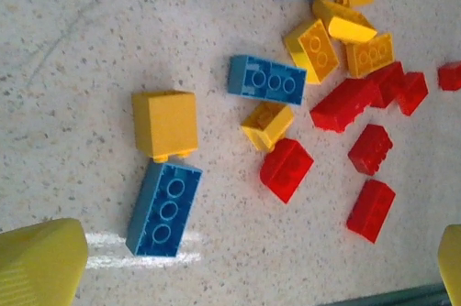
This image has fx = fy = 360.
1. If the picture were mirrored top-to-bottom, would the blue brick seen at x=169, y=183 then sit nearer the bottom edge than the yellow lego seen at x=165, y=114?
no
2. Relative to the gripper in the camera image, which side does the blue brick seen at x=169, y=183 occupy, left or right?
left
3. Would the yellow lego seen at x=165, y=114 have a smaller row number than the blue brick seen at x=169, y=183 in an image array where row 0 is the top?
yes
